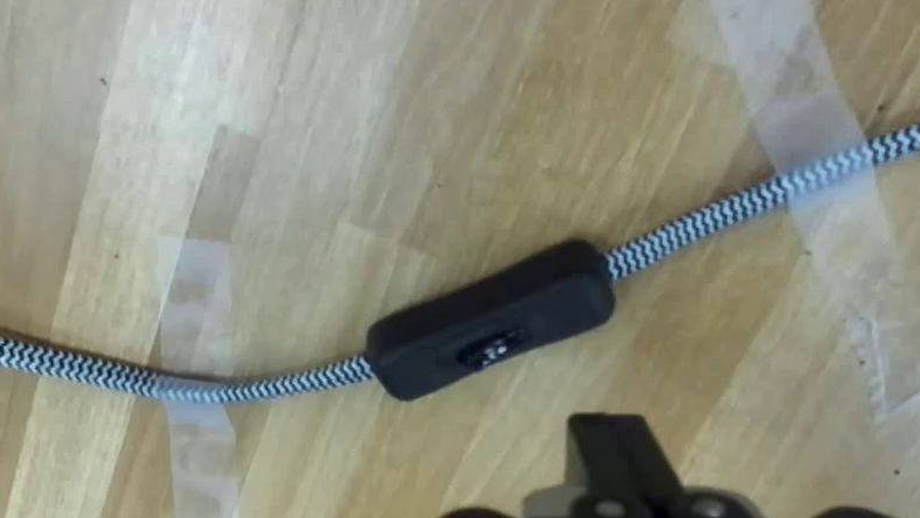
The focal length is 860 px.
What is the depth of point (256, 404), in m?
0.220
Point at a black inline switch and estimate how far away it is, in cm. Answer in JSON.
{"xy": [543, 300], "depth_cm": 18.6}
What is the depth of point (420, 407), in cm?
21.7
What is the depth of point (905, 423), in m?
0.212
